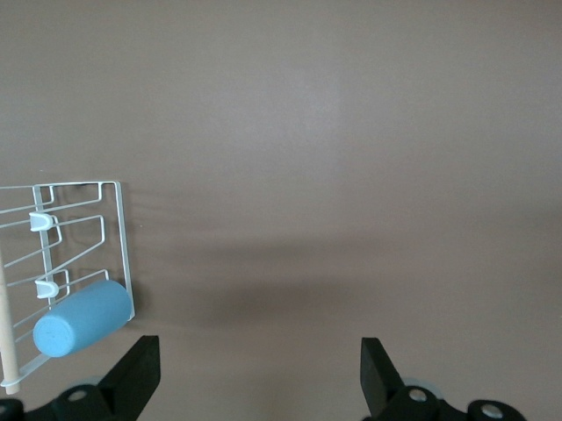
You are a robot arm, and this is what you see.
The cup at pixel (83, 317) sits 42 cm from the camera.
Pixel (335, 304) appears at a camera distance of 55 cm.
Pixel (168, 39) lies at roughly 50 cm from the camera.
Relative to the camera, pixel (543, 236) sits at a depth of 53 cm.
The scene depth at pixel (156, 362) is 15 cm.
Pixel (514, 198) has a depth from the camera of 52 cm.
The camera sees pixel (296, 224) at a depth of 53 cm.
Measured in 3D, the distance from the cup at pixel (83, 317) to pixel (335, 304) is 36 cm.
